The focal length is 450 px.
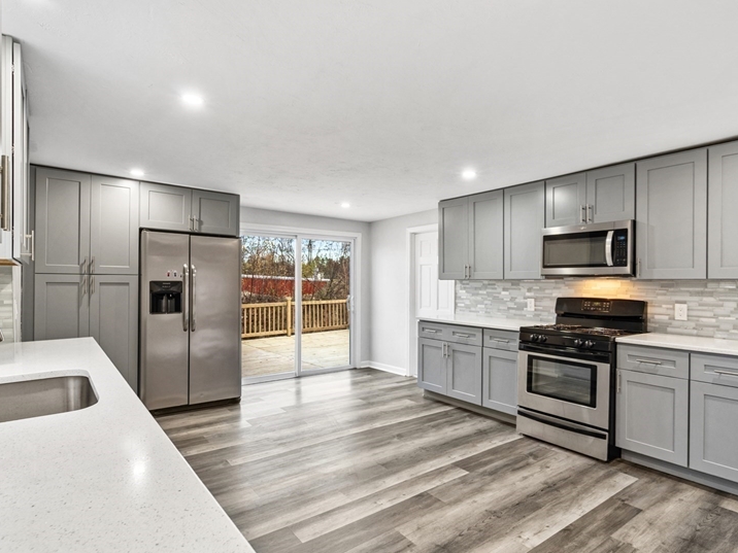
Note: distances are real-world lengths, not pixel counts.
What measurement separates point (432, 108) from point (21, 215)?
2.03 meters

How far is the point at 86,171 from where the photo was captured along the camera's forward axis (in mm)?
4092

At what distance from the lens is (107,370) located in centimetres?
213

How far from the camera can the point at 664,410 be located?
2888mm

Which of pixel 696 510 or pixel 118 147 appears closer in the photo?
pixel 696 510

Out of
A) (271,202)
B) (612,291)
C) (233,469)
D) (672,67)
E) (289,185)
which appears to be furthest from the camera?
(271,202)

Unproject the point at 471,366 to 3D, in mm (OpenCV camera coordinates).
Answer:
(1011, 878, 4345)

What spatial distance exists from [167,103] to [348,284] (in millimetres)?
4270

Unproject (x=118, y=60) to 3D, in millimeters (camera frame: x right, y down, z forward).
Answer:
(-1066, -923, 2020)

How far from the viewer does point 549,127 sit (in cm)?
270

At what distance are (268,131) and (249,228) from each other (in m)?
2.85

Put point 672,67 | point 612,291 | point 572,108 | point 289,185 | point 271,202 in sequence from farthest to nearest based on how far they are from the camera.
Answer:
point 271,202 → point 289,185 → point 612,291 → point 572,108 → point 672,67

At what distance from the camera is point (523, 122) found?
8.61ft

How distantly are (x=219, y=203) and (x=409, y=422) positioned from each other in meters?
2.91

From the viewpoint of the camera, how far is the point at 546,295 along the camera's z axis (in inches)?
168

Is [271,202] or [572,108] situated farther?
[271,202]

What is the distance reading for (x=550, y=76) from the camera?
206cm

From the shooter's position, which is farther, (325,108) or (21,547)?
(325,108)

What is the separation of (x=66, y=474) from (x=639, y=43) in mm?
2324

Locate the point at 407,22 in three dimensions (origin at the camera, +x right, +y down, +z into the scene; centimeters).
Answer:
(15, -94, 168)

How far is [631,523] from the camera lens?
91.1 inches

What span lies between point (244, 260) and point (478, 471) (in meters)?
3.79

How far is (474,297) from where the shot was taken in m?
5.12
